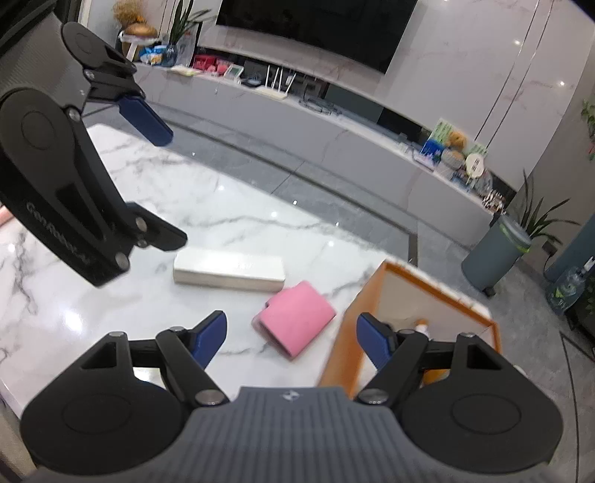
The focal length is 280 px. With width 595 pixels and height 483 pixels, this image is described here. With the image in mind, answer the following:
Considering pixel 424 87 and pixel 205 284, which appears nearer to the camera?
pixel 205 284

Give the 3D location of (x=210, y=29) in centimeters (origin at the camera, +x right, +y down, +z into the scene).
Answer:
(-59.9, -159.3, 145.8)

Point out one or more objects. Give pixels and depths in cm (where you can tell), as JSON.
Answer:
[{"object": "orange storage box", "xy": [346, 346]}, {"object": "low TV console", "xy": [335, 123], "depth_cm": 143.7}, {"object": "long white box", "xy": [229, 273], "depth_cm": 36.0}, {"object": "pink wallet", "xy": [296, 320], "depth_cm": 34.3}, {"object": "grey bin", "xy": [495, 253], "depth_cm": 116.5}, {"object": "marble table", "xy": [231, 208], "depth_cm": 49.8}]

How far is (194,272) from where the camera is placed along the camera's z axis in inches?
13.65

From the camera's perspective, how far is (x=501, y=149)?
1.317m

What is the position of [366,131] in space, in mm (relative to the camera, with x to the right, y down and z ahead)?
(437, -722, 1526)

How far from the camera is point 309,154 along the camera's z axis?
159.6 cm

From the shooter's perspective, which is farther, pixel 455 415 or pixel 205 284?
pixel 205 284

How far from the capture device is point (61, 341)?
237 mm

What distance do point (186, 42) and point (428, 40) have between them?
1666mm

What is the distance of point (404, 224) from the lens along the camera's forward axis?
148.6 cm

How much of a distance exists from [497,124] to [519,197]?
54.3cm

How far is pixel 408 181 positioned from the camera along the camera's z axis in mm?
1478

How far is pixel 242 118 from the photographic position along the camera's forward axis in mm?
1587

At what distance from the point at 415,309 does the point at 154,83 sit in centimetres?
217.1

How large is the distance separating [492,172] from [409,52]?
0.925m

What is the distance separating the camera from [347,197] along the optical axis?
4.838 feet

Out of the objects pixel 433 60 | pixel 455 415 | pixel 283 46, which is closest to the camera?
pixel 455 415
